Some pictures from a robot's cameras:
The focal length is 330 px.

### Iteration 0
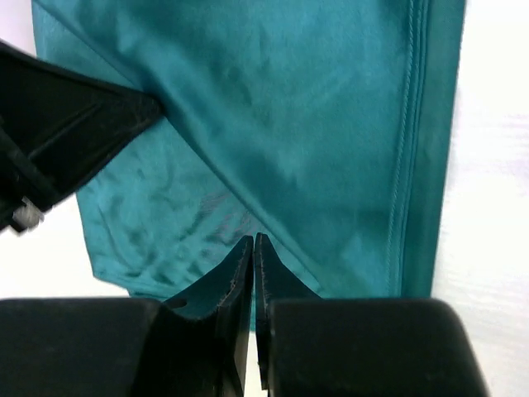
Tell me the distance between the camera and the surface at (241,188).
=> It's about 19.8 cm away.
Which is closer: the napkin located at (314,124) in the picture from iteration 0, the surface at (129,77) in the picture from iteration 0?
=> The nearer one is the napkin located at (314,124) in the picture from iteration 0.
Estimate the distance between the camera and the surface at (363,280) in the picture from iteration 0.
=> Around 18.8 cm.

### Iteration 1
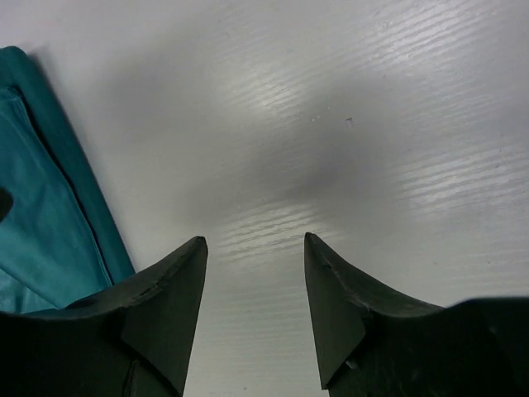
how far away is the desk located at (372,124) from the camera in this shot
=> 15.7 cm or so.
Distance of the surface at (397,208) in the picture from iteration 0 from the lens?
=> The camera is 16.9 cm from the surface at (397,208) in the picture from iteration 0.
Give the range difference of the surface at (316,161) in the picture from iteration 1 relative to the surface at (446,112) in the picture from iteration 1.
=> About 2.4 cm further away.

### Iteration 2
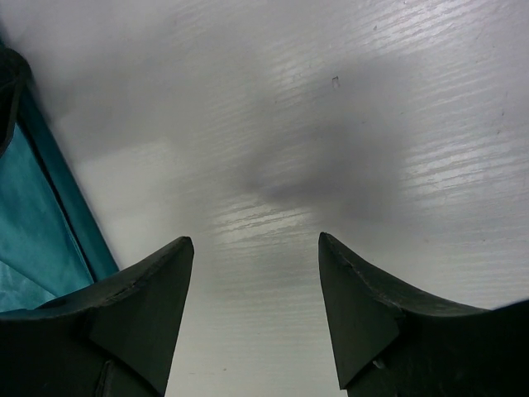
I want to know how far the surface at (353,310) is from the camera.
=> Somewhere near 9.0 cm.
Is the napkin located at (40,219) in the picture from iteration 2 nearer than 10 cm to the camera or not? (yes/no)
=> No
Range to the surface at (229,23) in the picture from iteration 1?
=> 16.1 cm or so.
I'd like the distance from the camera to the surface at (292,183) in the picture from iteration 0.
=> 18.5 cm.
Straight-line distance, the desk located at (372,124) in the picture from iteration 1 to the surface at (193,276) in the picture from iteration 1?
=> Somewhere around 10.7 cm.
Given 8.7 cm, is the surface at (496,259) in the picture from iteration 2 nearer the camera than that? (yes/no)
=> No
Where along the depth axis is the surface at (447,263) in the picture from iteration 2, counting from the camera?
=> It's roughly 15.6 cm from the lens.
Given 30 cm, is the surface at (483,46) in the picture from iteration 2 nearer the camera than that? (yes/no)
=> Yes
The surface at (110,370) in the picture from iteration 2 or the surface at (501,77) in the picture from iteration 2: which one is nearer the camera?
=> Closer: the surface at (110,370) in the picture from iteration 2
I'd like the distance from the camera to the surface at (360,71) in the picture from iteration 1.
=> Looks like 15.1 cm.
